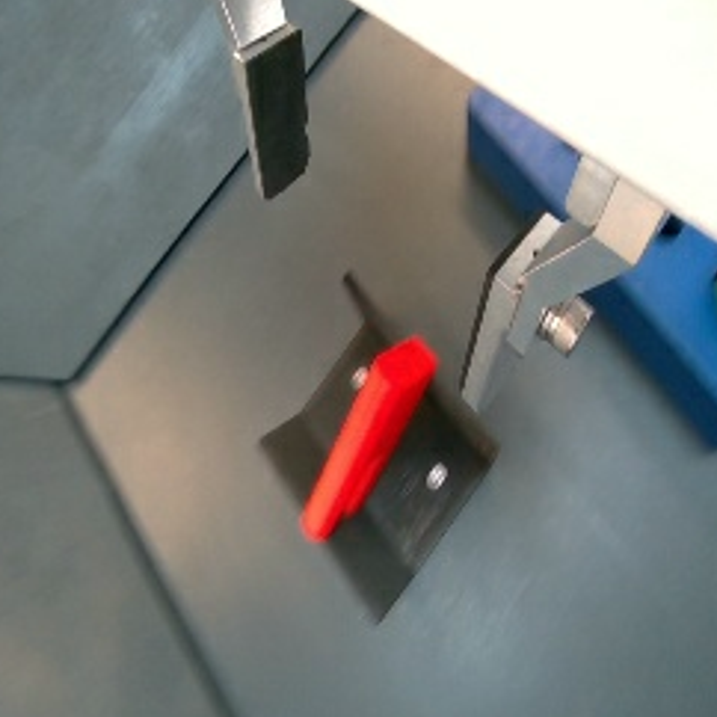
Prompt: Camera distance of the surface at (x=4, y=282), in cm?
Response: Maybe 36.9 centimeters.

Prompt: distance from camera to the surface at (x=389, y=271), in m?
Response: It's about 0.361 meters away.

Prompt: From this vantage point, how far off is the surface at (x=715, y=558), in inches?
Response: 11.1 inches or so.

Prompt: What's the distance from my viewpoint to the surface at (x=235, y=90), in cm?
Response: That's 39.0 centimeters.

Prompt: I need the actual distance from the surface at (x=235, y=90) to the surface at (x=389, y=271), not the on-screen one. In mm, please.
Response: approx 180 millimeters

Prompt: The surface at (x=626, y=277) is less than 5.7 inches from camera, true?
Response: nope

